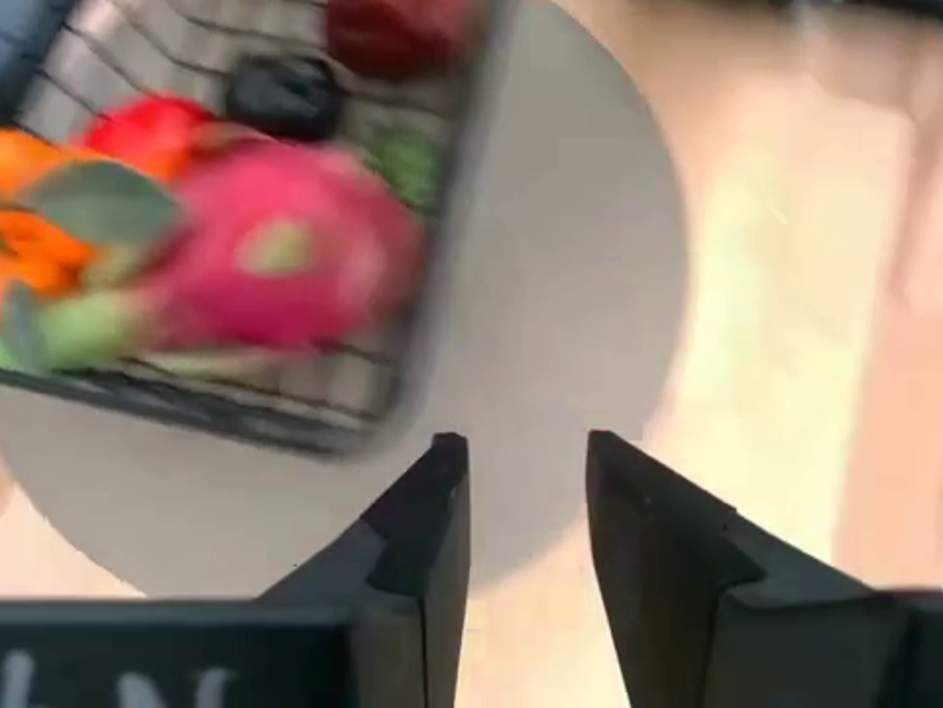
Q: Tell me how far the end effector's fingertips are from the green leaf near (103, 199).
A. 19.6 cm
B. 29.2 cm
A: A. 19.6 cm
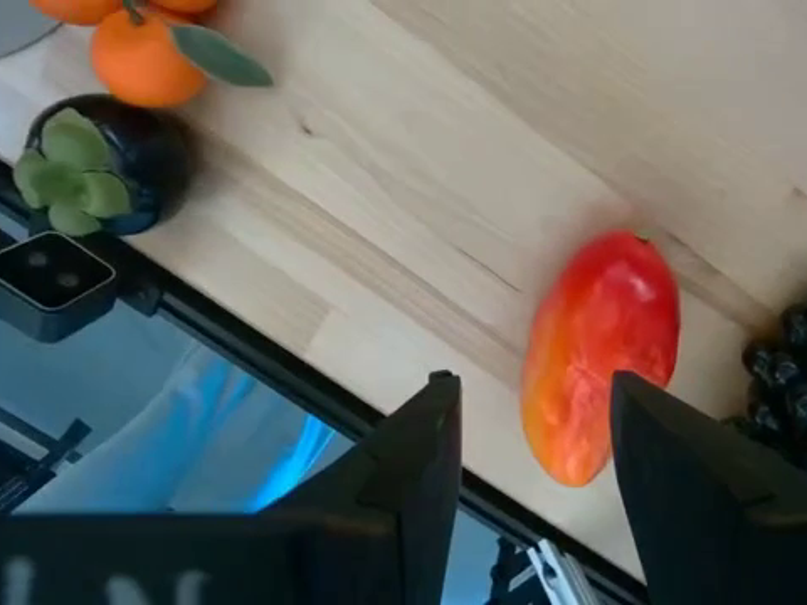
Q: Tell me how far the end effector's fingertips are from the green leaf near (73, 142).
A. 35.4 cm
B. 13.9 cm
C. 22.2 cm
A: C. 22.2 cm
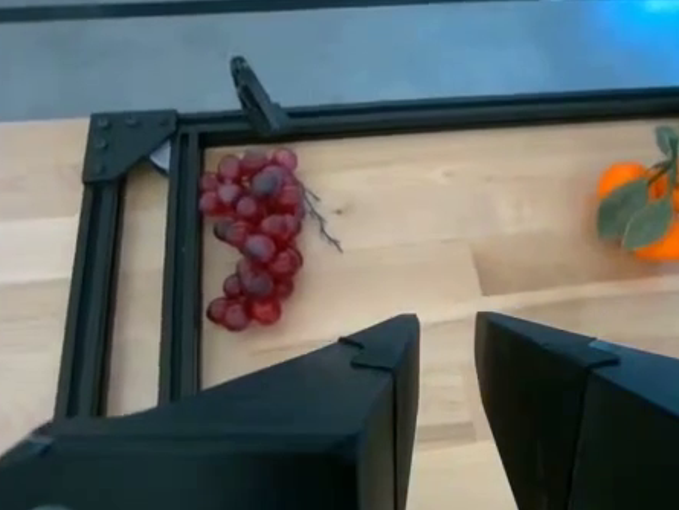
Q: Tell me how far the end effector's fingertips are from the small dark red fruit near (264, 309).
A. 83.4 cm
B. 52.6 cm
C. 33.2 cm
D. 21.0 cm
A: D. 21.0 cm
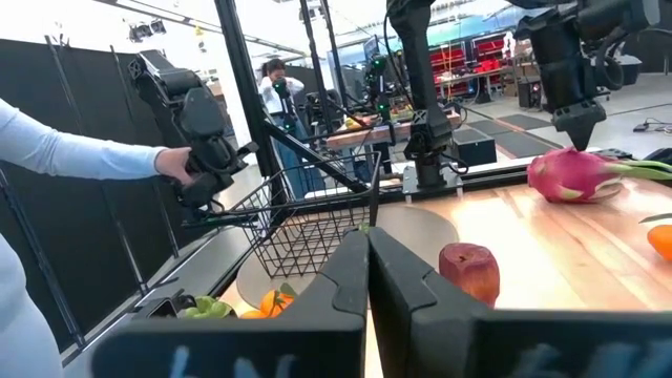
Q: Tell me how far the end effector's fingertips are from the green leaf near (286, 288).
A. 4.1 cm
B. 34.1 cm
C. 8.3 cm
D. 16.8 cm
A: B. 34.1 cm
